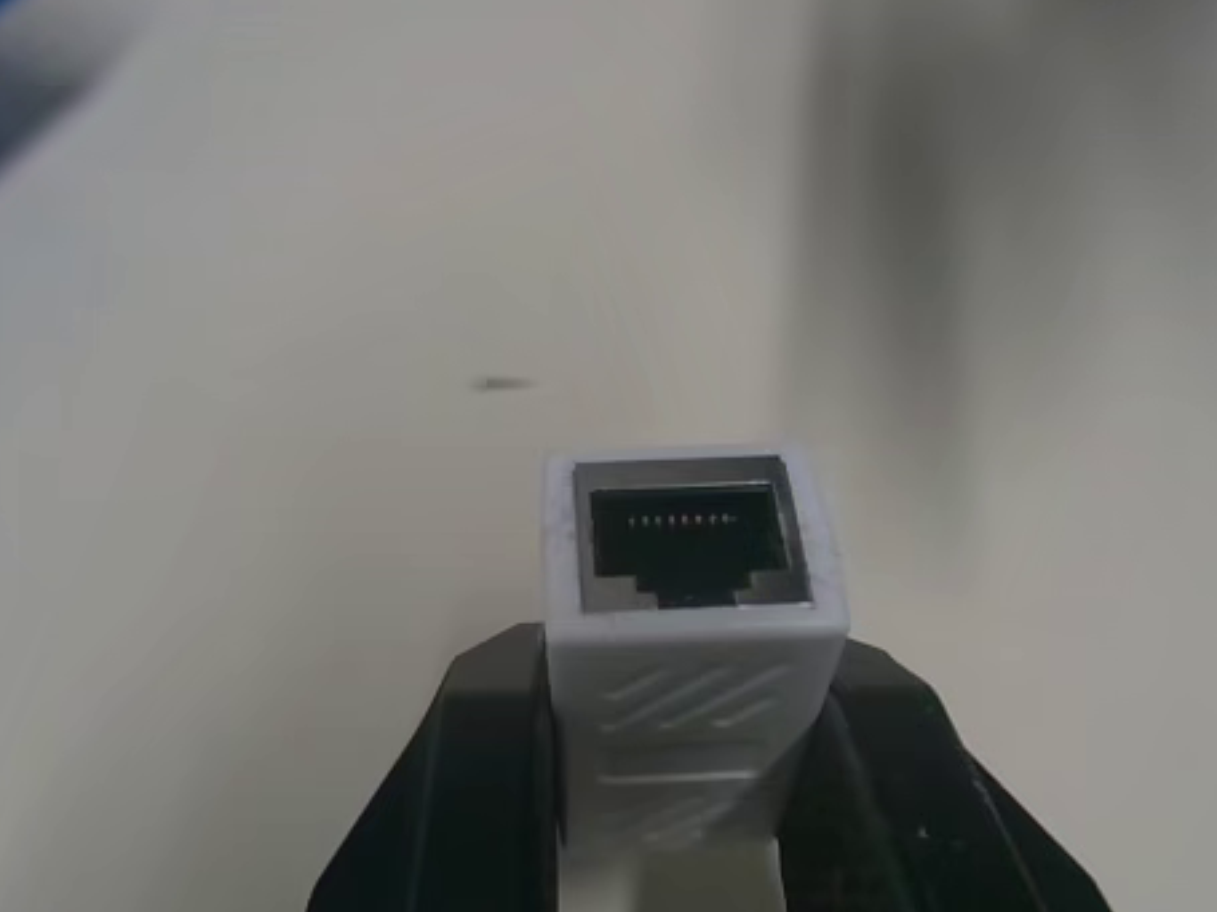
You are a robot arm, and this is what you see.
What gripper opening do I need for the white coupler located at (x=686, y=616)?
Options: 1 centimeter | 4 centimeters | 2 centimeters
2 centimeters
